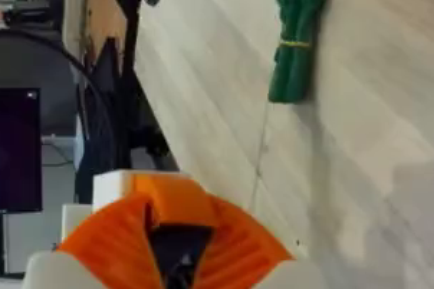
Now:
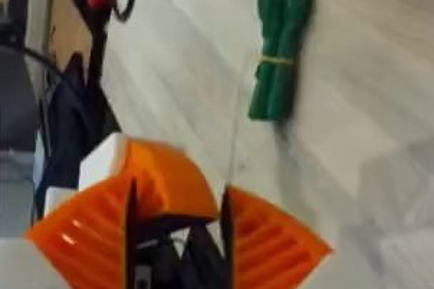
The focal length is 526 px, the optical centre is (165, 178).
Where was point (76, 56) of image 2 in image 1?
[110, 41]
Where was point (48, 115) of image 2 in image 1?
[84, 101]
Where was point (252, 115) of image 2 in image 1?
[272, 99]
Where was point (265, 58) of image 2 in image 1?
[283, 41]
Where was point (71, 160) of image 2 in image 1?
[107, 145]
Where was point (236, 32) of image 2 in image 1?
[258, 15]
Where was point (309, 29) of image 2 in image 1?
[326, 11]
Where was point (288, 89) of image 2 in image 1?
[305, 72]
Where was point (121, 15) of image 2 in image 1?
out of view
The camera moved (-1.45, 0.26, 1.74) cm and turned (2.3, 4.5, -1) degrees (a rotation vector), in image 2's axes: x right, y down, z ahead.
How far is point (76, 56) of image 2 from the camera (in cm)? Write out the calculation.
In image 1: (110, 41)
Lens distortion: small
Without the rotation = (110, 41) rotated by (-2.3, -4.5, 1) degrees = (71, 61)
Parallax in x = 71 - 76 = -5 px, too small to triangulate
Depth: about 94.7 cm
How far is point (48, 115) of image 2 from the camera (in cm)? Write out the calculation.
In image 1: (84, 101)
Lens distortion: small
Without the rotation = (84, 101) rotated by (-2.3, -4.5, 1) degrees = (43, 120)
Parallax in x = 43 - 48 = -5 px, too small to triangulate
Depth: about 111.3 cm
